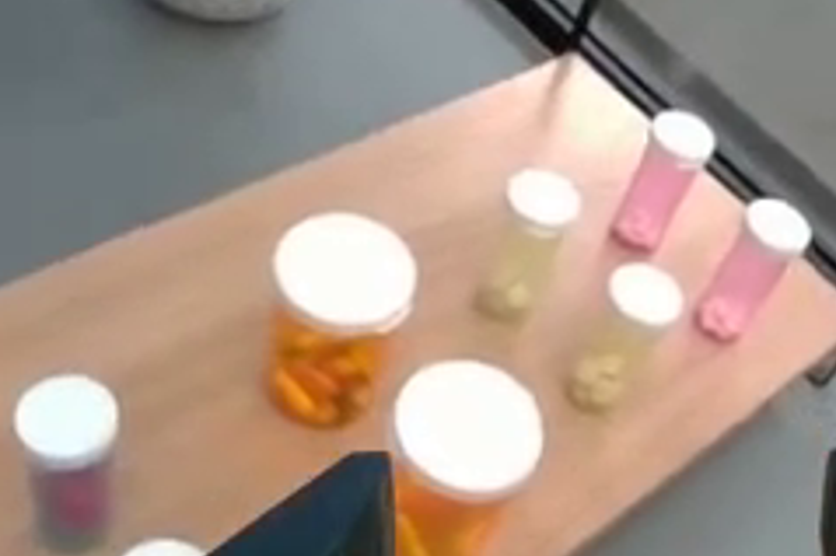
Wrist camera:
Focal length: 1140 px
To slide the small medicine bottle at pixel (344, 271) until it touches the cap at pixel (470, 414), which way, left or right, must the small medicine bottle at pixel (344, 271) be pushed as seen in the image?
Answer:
right
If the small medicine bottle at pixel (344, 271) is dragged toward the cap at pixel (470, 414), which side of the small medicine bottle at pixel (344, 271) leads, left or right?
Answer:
right
